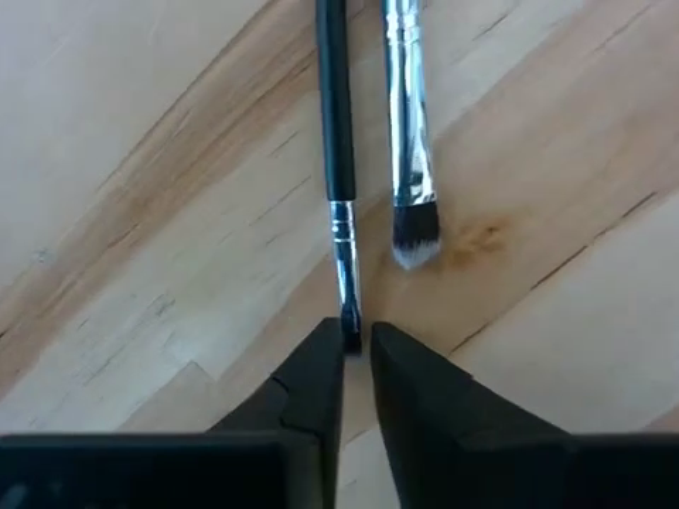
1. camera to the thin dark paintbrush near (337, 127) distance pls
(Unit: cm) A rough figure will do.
9
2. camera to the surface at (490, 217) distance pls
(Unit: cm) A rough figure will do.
10
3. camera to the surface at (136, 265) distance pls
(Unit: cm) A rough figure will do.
10
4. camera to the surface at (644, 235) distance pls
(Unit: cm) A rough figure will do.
10
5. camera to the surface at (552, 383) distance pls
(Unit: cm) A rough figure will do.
11
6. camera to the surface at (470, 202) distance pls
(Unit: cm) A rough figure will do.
10
